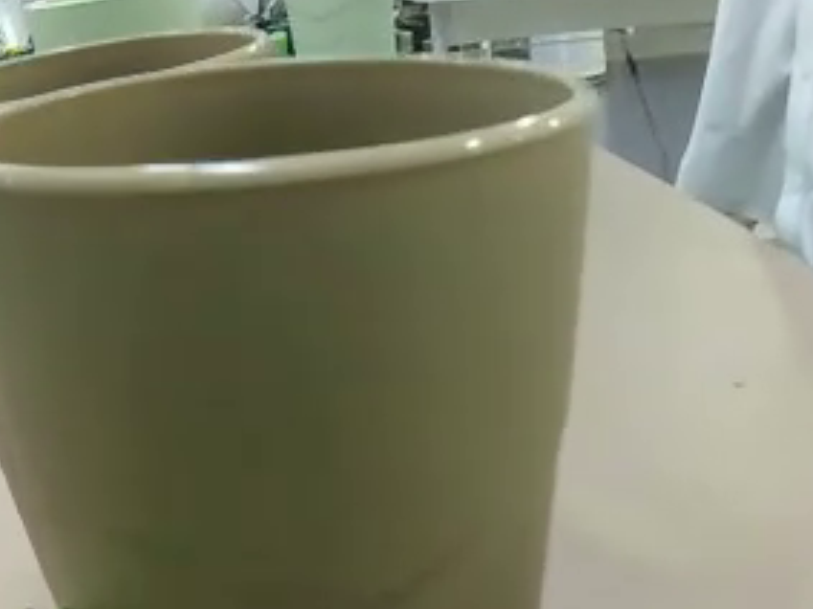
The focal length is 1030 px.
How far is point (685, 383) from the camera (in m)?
0.376
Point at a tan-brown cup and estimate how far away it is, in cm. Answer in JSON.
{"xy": [277, 291], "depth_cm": 8.8}
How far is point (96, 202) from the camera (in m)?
0.087
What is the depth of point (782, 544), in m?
0.279
